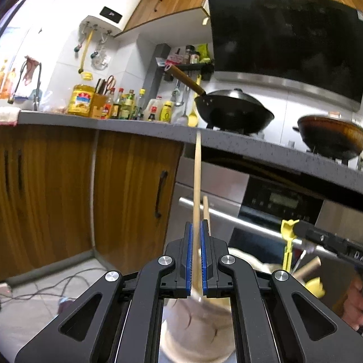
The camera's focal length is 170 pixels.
[request] How far off is the yellow utensil at (288, 246) from whoever took this picture, in mm? A rough figure will do.
[reply] 167
[request] Identify whichever of the brown wok at (335, 134) and the black wok at (234, 112) lies farther from the camera.
[reply] black wok
[request] Please compare the grey countertop at (142, 130) and the point at (246, 200) and say which is nearer to the camera.
[reply] point at (246, 200)
